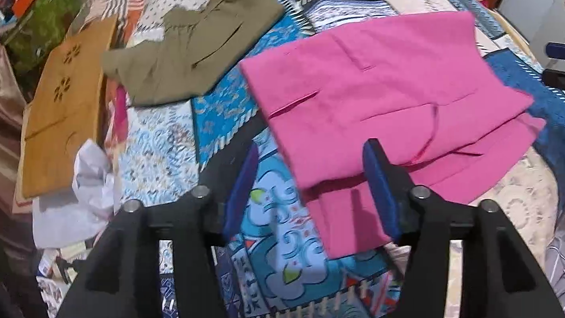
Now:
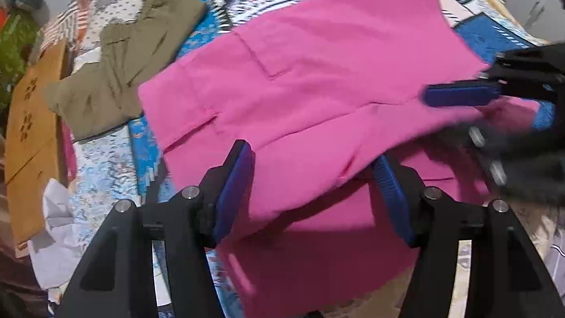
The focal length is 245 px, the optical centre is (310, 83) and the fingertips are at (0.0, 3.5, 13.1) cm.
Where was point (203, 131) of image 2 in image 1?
[306, 102]
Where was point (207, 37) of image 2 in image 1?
[287, 35]
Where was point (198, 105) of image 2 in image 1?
[302, 82]
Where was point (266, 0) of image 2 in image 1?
[341, 13]
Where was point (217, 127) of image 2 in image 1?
[319, 100]
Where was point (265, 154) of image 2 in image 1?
[361, 127]
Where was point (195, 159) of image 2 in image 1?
[300, 124]
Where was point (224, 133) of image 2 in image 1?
[326, 106]
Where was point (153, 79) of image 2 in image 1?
[253, 58]
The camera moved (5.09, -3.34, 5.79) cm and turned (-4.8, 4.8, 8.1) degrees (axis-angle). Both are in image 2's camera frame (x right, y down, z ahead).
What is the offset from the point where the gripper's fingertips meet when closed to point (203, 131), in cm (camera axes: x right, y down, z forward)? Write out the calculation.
Same point in image 1: (306, 102)
Lens distortion: too large to triangulate
Depth ≈ 15.2 cm
Right of the camera ≈ -7.2 cm
Down from the camera ≈ 3.2 cm
Offset = (right, down, depth) − fingertips = (-7.2, 3.2, 15.2) − (0.0, 3.5, 13.1) = (-7.2, -0.3, 2.1) cm
Would closing now pinch that exact spot? no
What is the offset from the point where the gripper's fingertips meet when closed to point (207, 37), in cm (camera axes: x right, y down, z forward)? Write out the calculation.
Same point in image 1: (287, 35)
Lens distortion: too large to triangulate
Depth ≈ 26.4 cm
Right of the camera ≈ -11.9 cm
Down from the camera ≈ -5.3 cm
Offset = (right, down, depth) − fingertips = (-11.9, -5.3, 26.4) − (0.0, 3.5, 13.1) = (-11.9, -8.8, 13.3) cm
Would closing now pinch that exact spot? no
